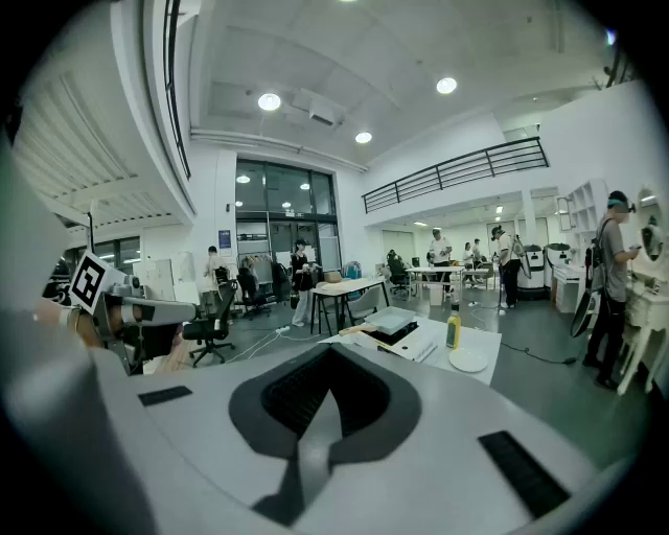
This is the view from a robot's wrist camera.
- Estimate how far from the lens the spot at pixel (325,313) is.
- 2.2m
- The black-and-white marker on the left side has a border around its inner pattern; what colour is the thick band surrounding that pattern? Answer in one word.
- Black
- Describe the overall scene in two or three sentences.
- This is a wide fisheye view of a bright, high-ceilinged indoor space with white walls, round ceiling lights and an upper level with black railings. Several people stand around the room among tables, office chairs and equipment. A large pale robot part fills the foreground, with a white table holding a plate, a bottle and a clear container just beyond it.
- does the spot at pixel (346,320) sit closer to the lens than the spot at pixel (392,319) does
True or false?
- false
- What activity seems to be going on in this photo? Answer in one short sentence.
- People are standing around and working in an open workshop or lab space where robotic equipment is set up.
- Checking: how far is the spot at pixel (346,320) from the spot at pixel (392,319)?
- 2.1m
